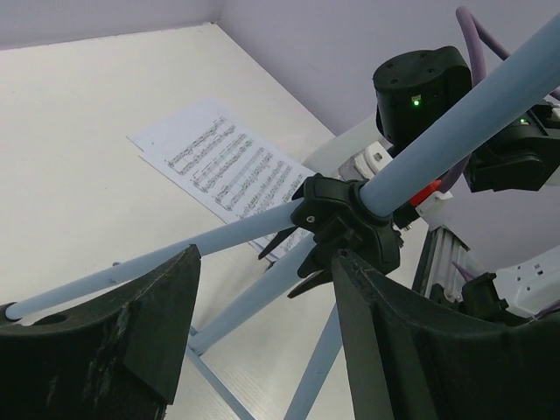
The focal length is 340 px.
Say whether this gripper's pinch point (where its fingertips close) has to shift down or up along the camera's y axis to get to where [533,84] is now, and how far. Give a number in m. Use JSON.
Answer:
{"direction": "up", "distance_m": 0.067}

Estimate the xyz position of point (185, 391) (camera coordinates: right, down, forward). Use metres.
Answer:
(-0.100, 0.182, 0.348)

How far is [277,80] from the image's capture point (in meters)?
0.825

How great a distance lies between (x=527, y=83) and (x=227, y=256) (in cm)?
39.3

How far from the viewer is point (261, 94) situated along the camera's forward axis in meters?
0.743

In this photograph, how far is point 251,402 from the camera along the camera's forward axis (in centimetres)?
37.7

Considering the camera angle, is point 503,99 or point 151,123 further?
point 151,123

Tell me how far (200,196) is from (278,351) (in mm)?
239

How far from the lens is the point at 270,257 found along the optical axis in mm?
502

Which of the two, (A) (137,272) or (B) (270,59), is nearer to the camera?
(A) (137,272)

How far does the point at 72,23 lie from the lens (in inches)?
20.68

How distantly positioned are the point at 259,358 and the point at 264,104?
0.513m

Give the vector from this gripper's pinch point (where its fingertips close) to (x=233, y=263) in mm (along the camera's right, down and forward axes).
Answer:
(-60, 48, 315)

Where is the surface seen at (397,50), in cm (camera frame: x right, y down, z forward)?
(23.5, -33.4, 69.2)

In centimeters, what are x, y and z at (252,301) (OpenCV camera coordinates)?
(-2.2, 6.3, 24.8)

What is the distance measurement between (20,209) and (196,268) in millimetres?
327

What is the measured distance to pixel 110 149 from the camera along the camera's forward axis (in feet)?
1.520

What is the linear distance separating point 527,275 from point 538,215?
335mm

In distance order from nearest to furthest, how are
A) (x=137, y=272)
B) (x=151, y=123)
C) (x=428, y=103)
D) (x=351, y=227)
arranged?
(x=351, y=227) → (x=137, y=272) → (x=428, y=103) → (x=151, y=123)

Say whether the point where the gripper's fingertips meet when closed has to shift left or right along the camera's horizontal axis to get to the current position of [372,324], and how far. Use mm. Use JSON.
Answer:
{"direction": "right", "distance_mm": 30}

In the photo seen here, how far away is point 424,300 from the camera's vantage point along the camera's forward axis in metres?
0.088

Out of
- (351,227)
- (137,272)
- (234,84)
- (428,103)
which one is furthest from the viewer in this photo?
(234,84)

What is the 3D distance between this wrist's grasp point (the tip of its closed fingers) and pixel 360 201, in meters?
0.055

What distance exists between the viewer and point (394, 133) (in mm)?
291

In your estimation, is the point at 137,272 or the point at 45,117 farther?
the point at 45,117

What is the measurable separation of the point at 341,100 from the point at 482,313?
0.527 m

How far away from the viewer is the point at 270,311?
0.454 meters
